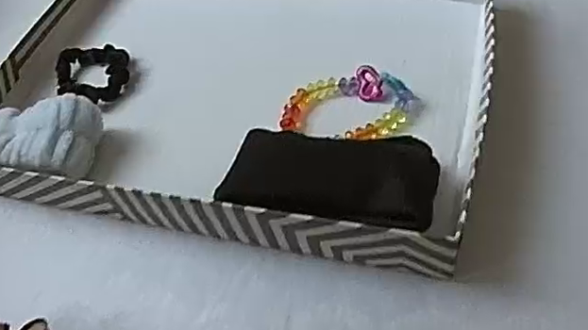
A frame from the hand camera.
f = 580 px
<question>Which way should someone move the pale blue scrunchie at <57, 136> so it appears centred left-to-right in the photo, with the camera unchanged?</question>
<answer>right</answer>
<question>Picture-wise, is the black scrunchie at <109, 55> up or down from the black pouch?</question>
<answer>up</answer>
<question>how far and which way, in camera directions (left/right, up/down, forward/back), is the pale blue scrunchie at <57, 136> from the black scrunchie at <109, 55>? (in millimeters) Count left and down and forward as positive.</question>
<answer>15, 68, -65</answer>
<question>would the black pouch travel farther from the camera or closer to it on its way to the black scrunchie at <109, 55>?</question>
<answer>farther</answer>
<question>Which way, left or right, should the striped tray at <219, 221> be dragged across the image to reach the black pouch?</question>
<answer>right</answer>
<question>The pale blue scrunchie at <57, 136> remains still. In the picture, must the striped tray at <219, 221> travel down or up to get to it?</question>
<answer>up</answer>
